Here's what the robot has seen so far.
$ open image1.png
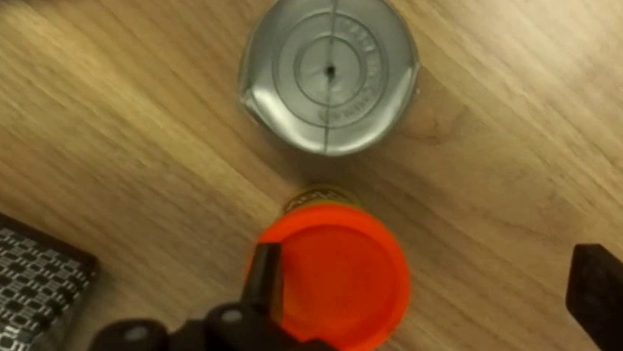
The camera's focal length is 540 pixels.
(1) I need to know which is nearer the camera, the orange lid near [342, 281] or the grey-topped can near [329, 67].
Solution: the grey-topped can
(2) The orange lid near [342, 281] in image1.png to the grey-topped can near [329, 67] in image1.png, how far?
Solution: roughly 6.6 centimetres
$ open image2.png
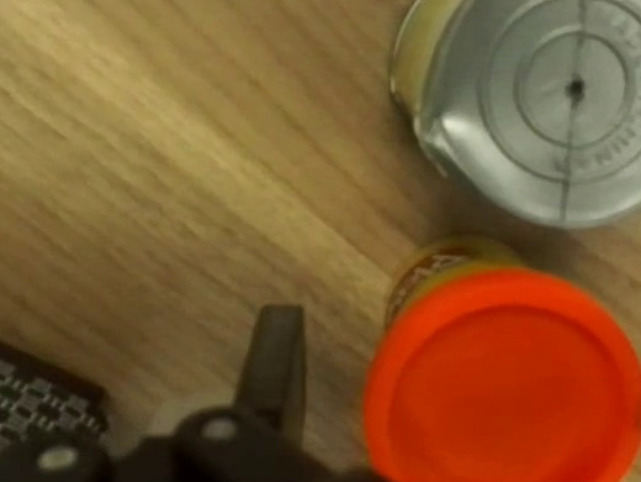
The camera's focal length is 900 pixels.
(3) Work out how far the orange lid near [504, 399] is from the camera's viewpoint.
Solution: roughly 16.1 centimetres
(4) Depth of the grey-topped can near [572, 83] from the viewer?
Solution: roughly 13.6 centimetres
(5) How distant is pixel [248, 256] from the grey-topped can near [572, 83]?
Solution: roughly 9.6 centimetres
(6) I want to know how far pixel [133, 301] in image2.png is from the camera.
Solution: roughly 21.4 centimetres
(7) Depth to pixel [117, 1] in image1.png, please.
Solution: roughly 19.5 centimetres
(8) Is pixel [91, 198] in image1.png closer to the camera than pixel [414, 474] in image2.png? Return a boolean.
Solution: false
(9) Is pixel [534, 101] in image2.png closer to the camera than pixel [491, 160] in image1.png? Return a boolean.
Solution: true
